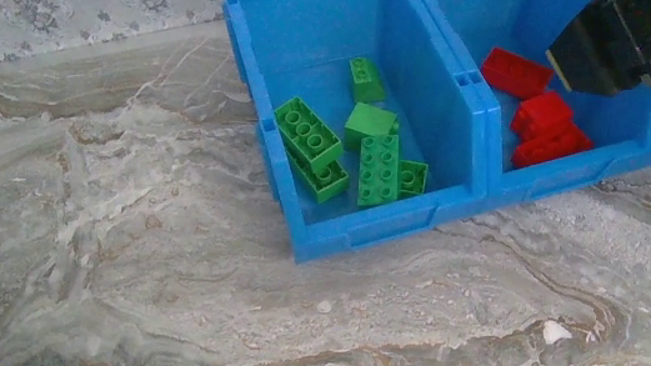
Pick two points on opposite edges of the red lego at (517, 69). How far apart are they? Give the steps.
True size ≈ 3.9 cm
Edges: (508, 92), (523, 57)
Size in the image = √((523 − 508)² + (92 − 57)²) = 38 px
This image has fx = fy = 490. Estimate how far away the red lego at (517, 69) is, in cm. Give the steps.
Depth = focal length × true size / size in the image = 490 × 3.9 / 38 = 50.3 cm
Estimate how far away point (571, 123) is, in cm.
44.2
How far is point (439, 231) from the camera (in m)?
0.421
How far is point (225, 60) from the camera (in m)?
0.516
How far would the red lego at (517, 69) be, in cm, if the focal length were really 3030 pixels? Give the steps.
Depth = focal length × true size / size in the image = 3030 × 3.9 / 38 = 311.0 cm
